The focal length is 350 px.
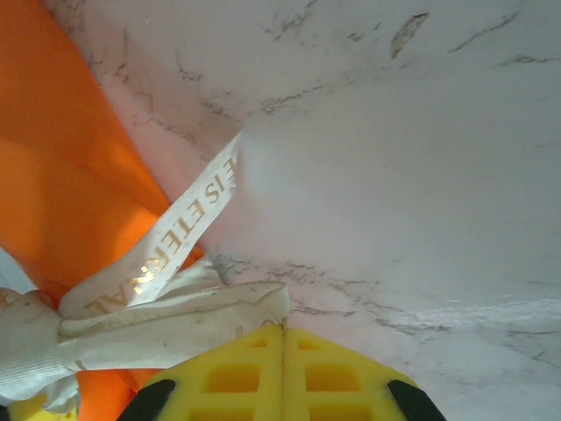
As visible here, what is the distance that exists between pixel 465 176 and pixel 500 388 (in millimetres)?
82

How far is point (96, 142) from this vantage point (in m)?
0.167

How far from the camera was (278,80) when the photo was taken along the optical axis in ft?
0.451

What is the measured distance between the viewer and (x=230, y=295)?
4.47 inches

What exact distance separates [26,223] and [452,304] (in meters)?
0.165

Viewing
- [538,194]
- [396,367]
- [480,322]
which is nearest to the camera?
[538,194]

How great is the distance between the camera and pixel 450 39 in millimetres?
100

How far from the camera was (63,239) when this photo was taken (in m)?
0.138

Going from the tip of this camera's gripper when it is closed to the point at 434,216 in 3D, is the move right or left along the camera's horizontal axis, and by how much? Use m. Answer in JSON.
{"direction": "right", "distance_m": 0.053}

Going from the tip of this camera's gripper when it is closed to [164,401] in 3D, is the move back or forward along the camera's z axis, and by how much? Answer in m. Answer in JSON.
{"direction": "back", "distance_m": 0.035}

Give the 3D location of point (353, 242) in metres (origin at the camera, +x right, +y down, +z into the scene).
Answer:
(0.030, 0.012, 0.143)

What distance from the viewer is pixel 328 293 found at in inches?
6.33

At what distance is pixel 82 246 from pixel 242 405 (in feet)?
0.376

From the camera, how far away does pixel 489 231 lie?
0.365 ft

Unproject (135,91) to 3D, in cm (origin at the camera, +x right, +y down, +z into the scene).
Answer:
(-8.2, -6.9, 19.3)

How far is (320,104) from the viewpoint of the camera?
0.131 m

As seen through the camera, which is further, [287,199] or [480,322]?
[287,199]

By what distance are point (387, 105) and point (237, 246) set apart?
10.7cm

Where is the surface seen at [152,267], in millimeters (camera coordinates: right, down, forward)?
(-49, 21, 132)

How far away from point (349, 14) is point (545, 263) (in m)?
0.101

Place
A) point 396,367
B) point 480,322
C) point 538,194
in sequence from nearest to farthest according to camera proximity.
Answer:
1. point 538,194
2. point 480,322
3. point 396,367

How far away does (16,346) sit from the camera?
117mm

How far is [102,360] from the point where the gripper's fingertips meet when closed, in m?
0.064

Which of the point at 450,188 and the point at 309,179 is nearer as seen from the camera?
the point at 450,188

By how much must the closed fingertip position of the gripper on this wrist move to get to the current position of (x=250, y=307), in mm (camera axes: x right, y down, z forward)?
(-10, -6, 15)

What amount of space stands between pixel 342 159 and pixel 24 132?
12.8 centimetres

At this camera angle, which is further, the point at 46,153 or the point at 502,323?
the point at 46,153
